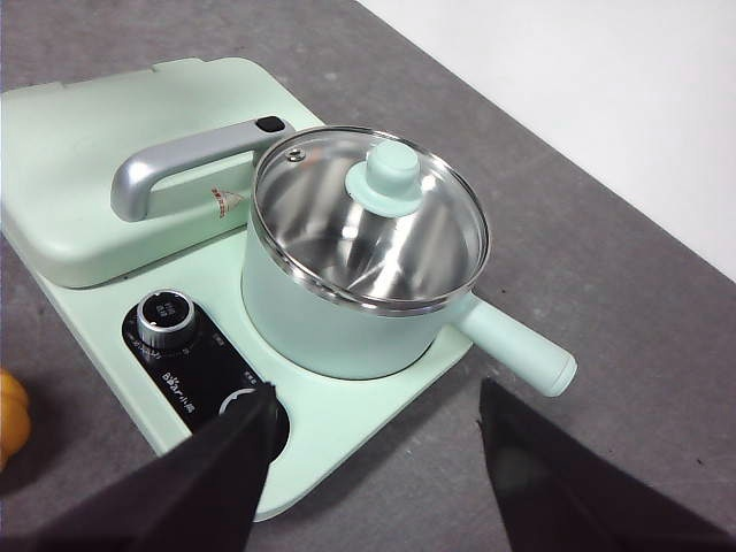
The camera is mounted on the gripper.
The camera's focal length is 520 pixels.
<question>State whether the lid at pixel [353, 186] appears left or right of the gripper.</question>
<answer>left</answer>
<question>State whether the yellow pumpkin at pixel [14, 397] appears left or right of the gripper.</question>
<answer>left</answer>
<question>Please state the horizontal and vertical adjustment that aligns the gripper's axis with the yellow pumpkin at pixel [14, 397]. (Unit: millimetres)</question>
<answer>210 left, 102 down</answer>
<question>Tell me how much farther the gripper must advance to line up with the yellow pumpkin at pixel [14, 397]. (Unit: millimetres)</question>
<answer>150</answer>
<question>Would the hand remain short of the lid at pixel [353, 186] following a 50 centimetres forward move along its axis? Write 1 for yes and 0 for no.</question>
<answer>0</answer>
